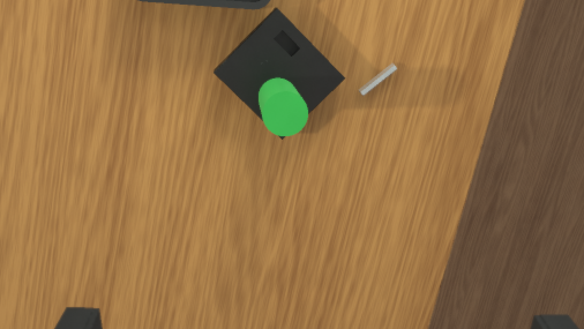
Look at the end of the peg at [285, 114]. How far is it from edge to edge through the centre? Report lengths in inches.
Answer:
around 1 inch
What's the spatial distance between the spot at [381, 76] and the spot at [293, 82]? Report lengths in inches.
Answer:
around 3 inches
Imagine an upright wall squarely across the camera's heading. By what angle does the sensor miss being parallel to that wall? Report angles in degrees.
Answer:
around 72°
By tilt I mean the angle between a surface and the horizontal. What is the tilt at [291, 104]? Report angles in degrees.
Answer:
around 0°
